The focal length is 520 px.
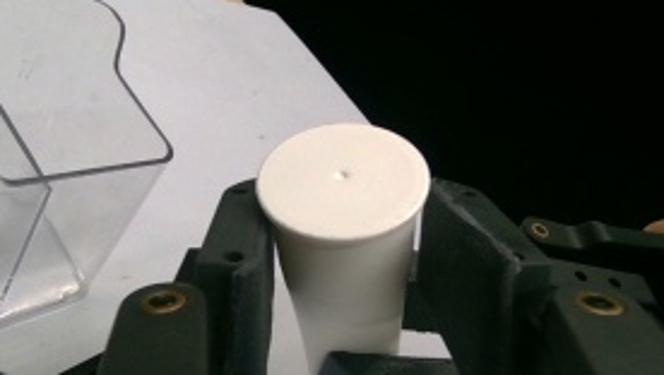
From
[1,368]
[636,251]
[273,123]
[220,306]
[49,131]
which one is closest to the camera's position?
[220,306]

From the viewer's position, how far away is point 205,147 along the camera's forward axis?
33.3 cm

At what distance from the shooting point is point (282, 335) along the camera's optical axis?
26.6 centimetres

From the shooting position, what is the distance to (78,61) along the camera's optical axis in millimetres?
184

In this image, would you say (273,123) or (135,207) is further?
(273,123)

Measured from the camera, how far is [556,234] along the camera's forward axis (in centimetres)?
14.9

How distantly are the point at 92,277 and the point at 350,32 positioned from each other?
36.09 inches

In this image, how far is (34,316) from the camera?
0.645 ft

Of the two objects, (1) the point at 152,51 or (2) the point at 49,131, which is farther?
(1) the point at 152,51

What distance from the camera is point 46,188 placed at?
0.454 ft

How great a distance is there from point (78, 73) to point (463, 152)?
84.6cm

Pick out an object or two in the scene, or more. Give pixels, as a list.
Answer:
- round cap [345,183]

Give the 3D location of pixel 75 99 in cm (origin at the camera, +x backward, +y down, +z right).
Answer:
(-19.1, -3.2, -9.5)

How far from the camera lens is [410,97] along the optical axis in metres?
1.001

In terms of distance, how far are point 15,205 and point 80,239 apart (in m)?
0.039

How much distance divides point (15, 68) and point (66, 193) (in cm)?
6.2

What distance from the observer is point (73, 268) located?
18.6 cm

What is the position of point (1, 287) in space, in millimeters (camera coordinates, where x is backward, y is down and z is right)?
(-164, 32, -108)
